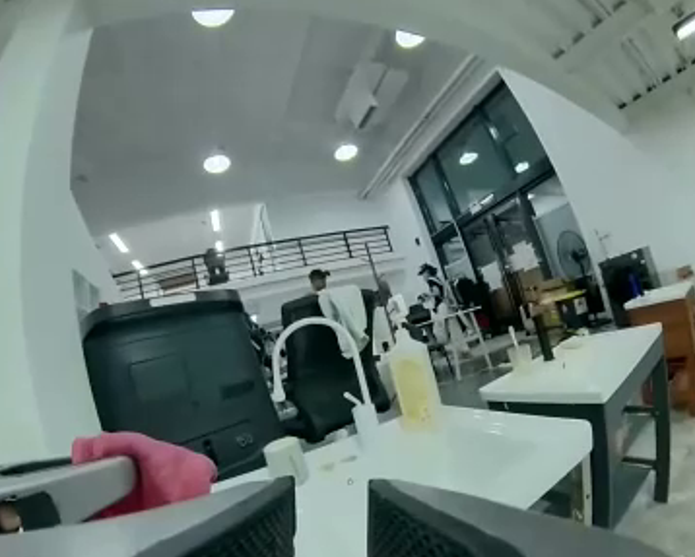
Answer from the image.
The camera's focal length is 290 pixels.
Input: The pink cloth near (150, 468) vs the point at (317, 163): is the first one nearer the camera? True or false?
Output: true
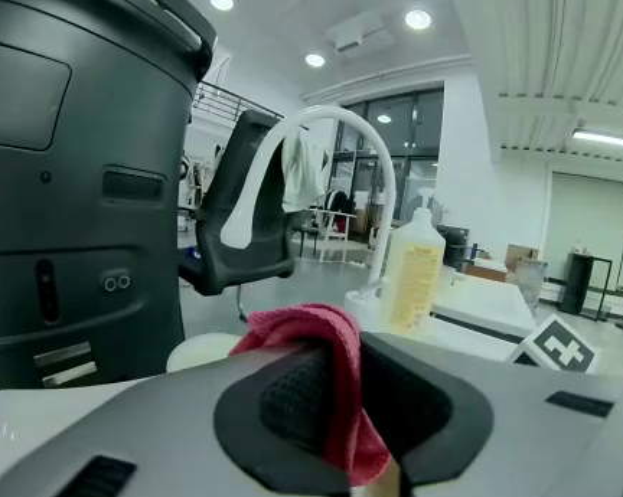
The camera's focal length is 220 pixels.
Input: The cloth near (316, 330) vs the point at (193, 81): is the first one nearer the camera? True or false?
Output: true
